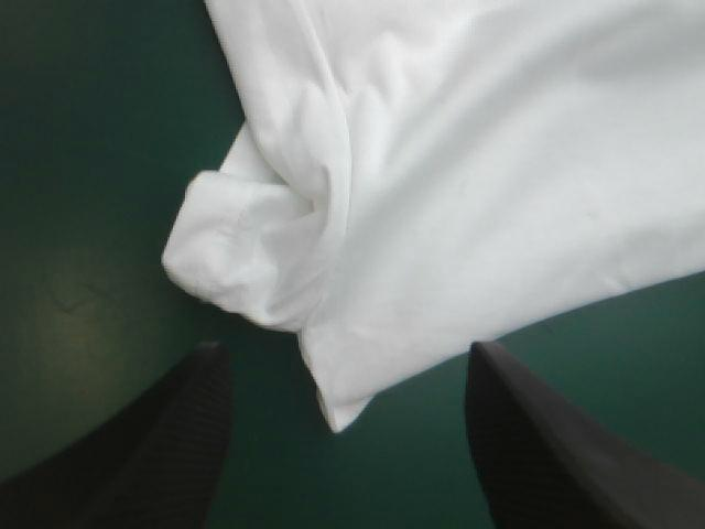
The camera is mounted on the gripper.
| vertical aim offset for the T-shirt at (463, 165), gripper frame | 13 mm up |
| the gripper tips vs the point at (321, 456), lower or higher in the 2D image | higher |
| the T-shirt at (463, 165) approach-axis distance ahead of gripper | 149 mm |
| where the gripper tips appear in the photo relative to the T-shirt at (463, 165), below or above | below |
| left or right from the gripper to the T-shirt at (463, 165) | right |
